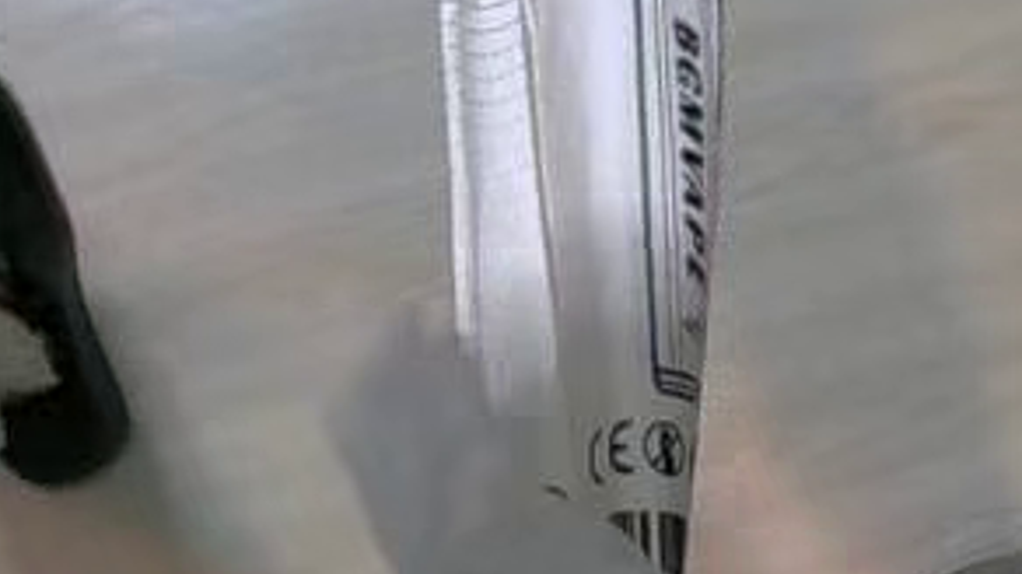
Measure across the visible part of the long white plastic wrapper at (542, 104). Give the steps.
Actual span ~ 2.7 cm
Edges: (445, 106), (718, 103)
Apparent span = sqrt((718 - 445)**2 + (106 - 103)**2) = 273 px
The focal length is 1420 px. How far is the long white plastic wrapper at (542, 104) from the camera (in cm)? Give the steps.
Distance from the camera = focal length * actual span / apparent span = 1420 * 2.7 / 273 = 14.0 cm
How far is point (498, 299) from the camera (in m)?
0.127
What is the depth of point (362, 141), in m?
0.604
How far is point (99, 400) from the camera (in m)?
0.579
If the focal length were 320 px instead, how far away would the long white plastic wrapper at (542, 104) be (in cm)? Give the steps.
Distance from the camera = focal length * actual span / apparent span = 320 * 2.7 / 273 = 3.2 cm
